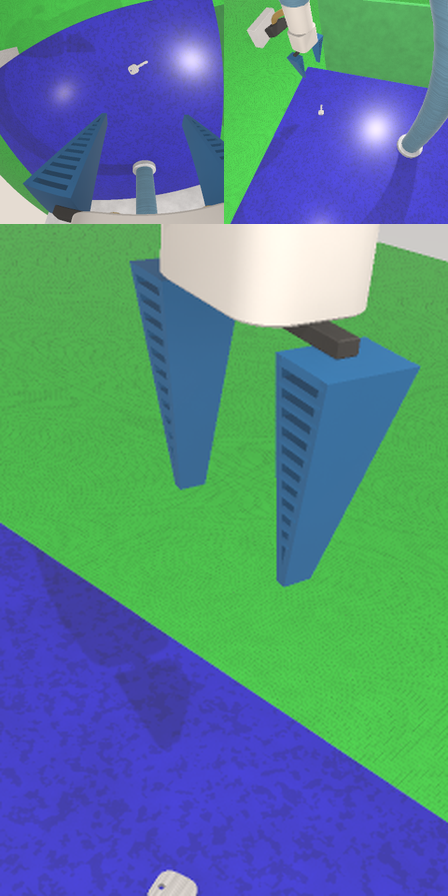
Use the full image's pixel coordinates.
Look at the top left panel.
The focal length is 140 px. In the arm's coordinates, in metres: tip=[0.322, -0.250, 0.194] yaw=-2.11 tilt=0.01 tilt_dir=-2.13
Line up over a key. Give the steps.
Key: pixel (135, 67)
Spot straight below the gripper: (138, 64)
Error right in the picture ~ -0.006 m
Error up in the picture ~ -0.007 m
Picture right, in the arm's axes = (cos(yaw), sin(yaw)) = (cos(-2.11), sin(-2.11)) = (-0.513, -0.858)
Picture up, in the arm's axes = (-sin(yaw), cos(yaw)) = (0.858, -0.513)
Move = error right * picture right + error up * picture up = -0.006 * (-0.513, -0.858) + (-0.007) * (0.858, -0.513) = (-0.003, 0.009) m
New position = tip + move = (0.322, -0.250) + (-0.003, 0.009) = (0.319, -0.241) m
Length of the move = sqrt((-0.003)**2 + 0.009**2) = 0.009 m
Lined up to begin with (within 0.02 m)? 0.009 < 0.02, so yes
